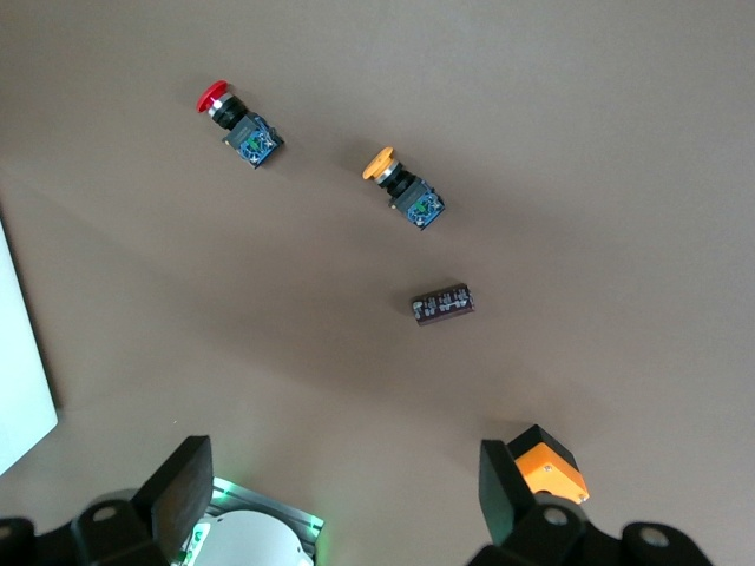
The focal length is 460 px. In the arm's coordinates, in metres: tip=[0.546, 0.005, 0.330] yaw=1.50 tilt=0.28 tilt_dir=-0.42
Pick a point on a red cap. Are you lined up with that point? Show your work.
Red cap: pixel (218, 89)
Where the gripper would land: (397, 222)
Offset right in the picture ≈ -0.163 m
Offset up in the picture ≈ 0.130 m
Picture right, in the arm's axes = (cos(yaw), sin(yaw)) = (cos(1.50), sin(1.50)) = (0.071, 0.997)
Picture up, in the arm's axes = (-sin(yaw), cos(yaw)) = (-0.997, 0.071)
Move = offset right * picture right + offset up * picture up = -0.163 * (0.071, 0.997) + 0.130 * (-0.997, 0.071) = (-0.141, -0.153) m
Target = tip + move = (0.546, 0.005) + (-0.141, -0.153) = (0.405, -0.148) m
Distance to move = sqrt((-0.141)^2 + (-0.153)^2) = 0.208 m
Lined up (within 0.02 m)? 0.208 >= 0.02, so no
